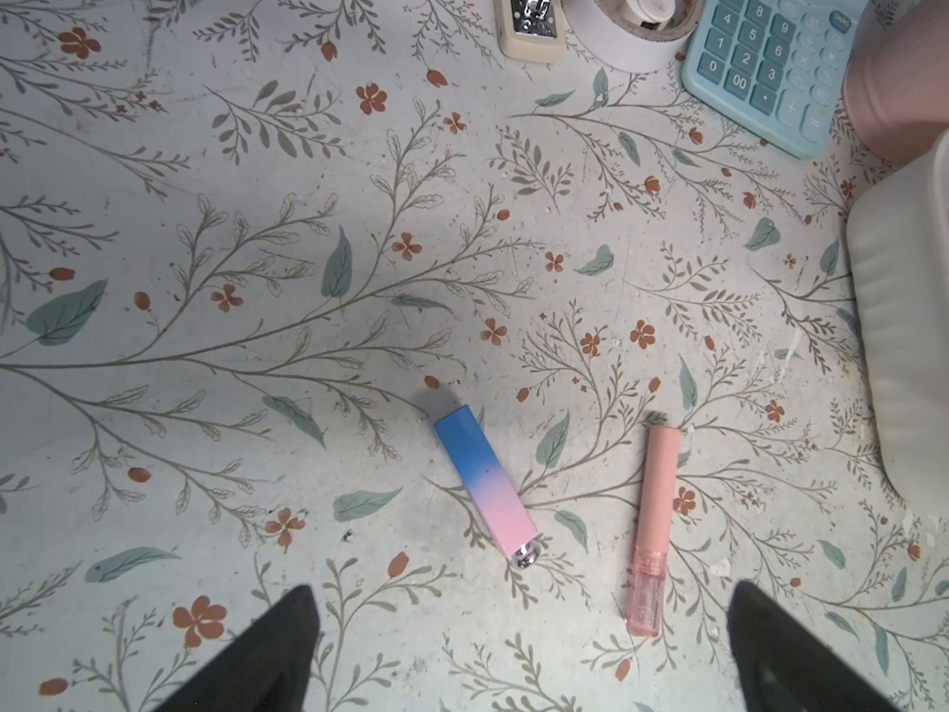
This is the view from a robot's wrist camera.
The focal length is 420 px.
After turning this image 90 degrees to the left, is the pink gloss tube at <652, 526> in the top or bottom half?
=> Top.
When the blue-to-pink lipstick at <486, 486> and the pink gloss tube at <652, 526> are slid together sideways, which edge of the blue-to-pink lipstick at <486, 486> makes contact, left or right?
=> Right.
